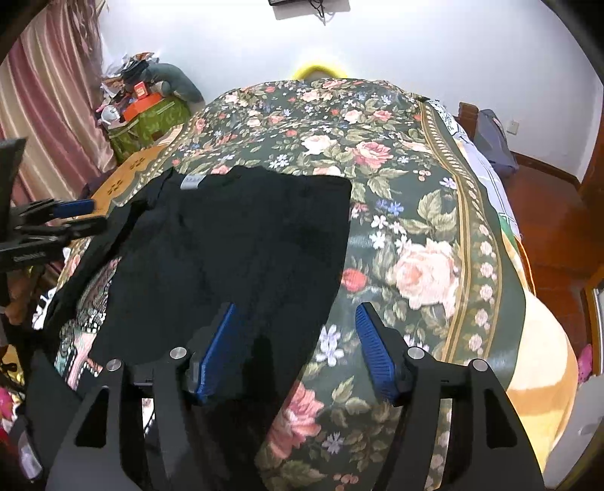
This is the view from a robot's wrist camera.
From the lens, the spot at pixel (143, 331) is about 5.7 inches away.
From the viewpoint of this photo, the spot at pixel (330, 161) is 9.9 inches away.
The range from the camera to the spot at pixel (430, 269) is 6.0 inches.
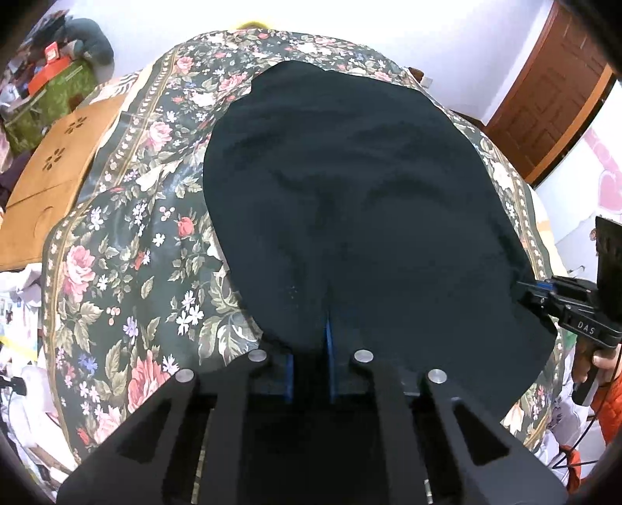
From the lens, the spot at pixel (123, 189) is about 8.0 inches away.
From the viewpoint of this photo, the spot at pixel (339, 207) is 6.2 inches away.
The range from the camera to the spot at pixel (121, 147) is 10.3 inches.
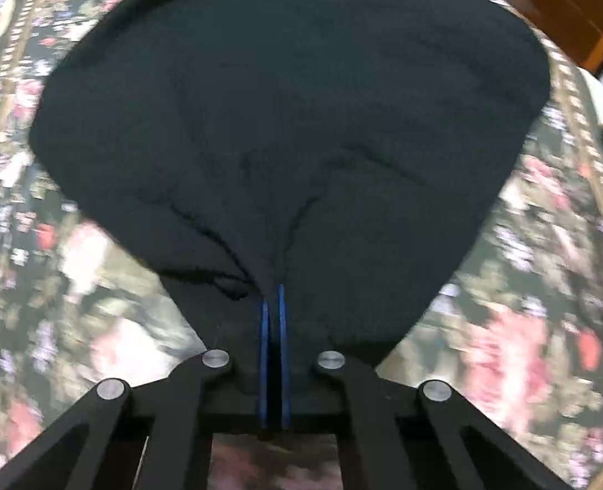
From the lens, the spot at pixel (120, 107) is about 6.7 inches away.
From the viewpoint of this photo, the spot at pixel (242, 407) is 2.8 inches away.
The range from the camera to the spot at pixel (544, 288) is 6.0 inches.
